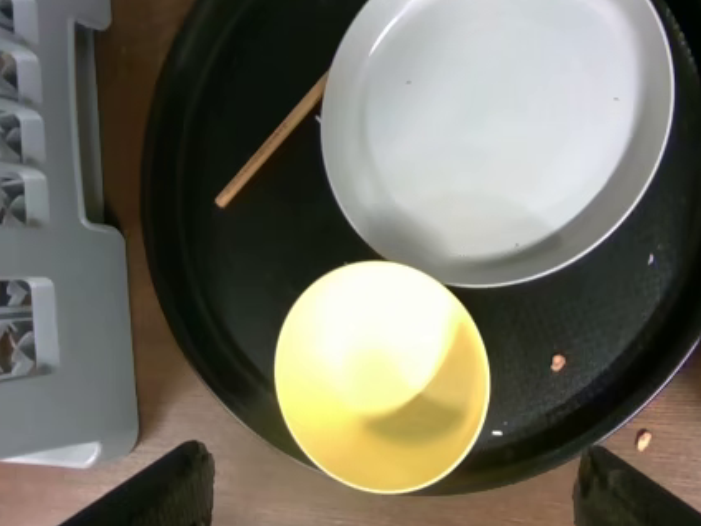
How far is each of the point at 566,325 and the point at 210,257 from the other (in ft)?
0.787

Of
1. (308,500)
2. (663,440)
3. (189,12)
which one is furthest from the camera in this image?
(189,12)

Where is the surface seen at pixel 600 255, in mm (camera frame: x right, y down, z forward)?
(132, -4, 273)

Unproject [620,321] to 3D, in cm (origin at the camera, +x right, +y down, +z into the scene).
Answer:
(14.1, 3.0, 26.8)

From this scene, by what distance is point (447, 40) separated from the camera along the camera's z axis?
31.0 centimetres

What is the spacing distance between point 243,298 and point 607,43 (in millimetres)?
268

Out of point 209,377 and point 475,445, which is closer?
point 475,445

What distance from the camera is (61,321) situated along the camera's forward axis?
0.367 meters

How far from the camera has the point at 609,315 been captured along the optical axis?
270 millimetres

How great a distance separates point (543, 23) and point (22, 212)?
0.344 m

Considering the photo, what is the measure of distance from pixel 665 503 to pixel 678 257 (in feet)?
0.753

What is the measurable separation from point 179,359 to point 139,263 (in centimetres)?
7.9

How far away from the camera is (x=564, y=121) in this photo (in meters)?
0.281

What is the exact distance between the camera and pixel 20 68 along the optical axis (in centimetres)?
37.3

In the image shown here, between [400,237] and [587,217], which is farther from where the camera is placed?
[400,237]

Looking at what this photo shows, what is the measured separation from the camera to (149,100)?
412 mm

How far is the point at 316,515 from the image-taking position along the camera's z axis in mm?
346

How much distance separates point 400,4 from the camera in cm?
32.1

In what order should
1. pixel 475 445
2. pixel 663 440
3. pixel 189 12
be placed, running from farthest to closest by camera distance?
pixel 189 12 > pixel 475 445 > pixel 663 440

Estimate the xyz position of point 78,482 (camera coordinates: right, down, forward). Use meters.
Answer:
(-0.216, 0.175, 0.439)

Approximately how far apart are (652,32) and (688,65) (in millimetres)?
24

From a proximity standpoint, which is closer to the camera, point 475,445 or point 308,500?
point 475,445

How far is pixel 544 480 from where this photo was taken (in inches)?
11.23
